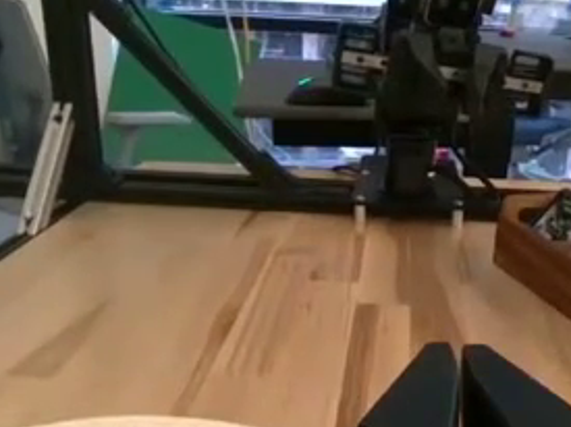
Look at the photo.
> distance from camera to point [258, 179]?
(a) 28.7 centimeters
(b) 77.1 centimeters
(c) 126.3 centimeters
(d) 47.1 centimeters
(b) 77.1 centimeters
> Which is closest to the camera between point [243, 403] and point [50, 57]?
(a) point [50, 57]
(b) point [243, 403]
(b) point [243, 403]
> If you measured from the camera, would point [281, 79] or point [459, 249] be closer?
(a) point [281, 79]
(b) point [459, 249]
(b) point [459, 249]
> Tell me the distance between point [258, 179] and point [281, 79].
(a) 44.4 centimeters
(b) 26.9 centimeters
(a) 44.4 centimeters
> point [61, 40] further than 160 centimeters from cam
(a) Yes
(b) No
(b) No
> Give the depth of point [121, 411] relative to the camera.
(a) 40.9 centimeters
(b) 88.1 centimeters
(a) 40.9 centimeters
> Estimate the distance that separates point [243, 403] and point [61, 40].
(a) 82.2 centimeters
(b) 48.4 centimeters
(b) 48.4 centimeters
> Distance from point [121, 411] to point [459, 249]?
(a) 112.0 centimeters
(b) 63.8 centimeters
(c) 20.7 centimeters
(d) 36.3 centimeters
(d) 36.3 centimeters
